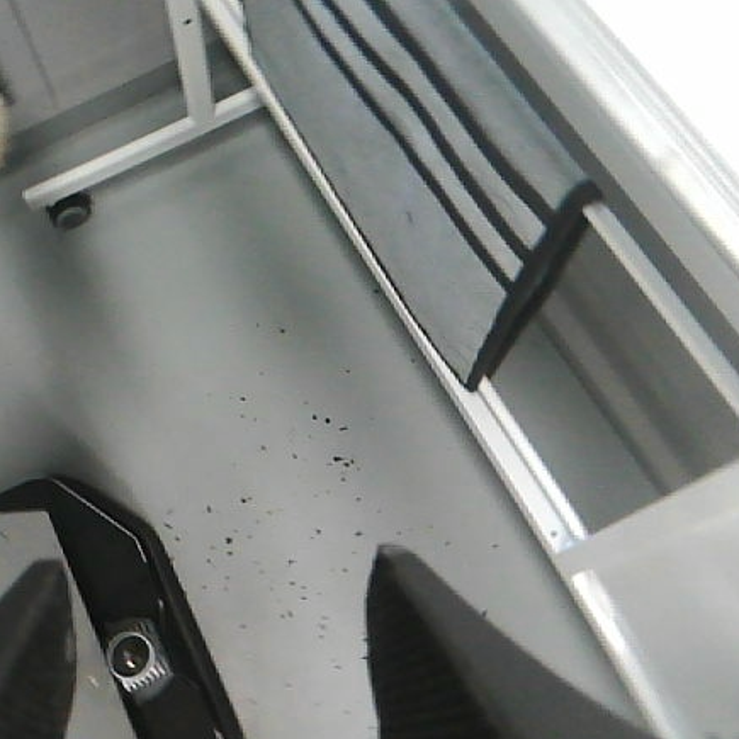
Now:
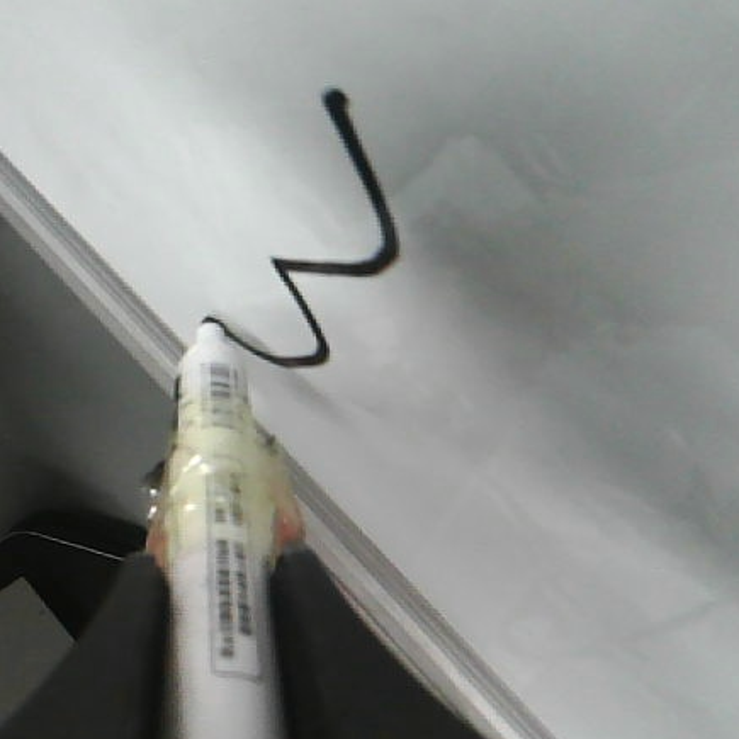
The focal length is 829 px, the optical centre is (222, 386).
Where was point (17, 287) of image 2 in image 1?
[102, 276]
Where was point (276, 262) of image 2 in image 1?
out of view
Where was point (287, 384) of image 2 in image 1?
out of view
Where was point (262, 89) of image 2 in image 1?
out of view
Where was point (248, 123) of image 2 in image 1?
out of view
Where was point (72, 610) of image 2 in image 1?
[75, 560]
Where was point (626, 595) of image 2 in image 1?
out of view
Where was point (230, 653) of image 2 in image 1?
out of view
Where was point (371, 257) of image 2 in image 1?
out of view
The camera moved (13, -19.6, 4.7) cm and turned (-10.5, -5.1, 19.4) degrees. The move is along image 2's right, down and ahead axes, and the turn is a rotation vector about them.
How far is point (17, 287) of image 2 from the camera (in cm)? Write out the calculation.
Match in image 1: (102, 276)
Lens distortion: small
With the camera's turn undone = (102, 276) rotated by (10.5, 5.1, -19.4) degrees = (116, 157)
Parallax in y = 157 − 287 = -130 px
Pixels from centre = 157 − 386 = -229 px
Depth = (focal length × move down − pixels from centre × move ahead) / parallax = (829 × (-19.6) − (-229) × 4.7) / (-130) = (-16248.4 − (-1076.3)) / (-130) = -15172.1 / (-130) = 116.7 cm
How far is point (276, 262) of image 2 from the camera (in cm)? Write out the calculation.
Match in image 1: out of view, so can't triangulate
Depth ≈ 15.5 cm
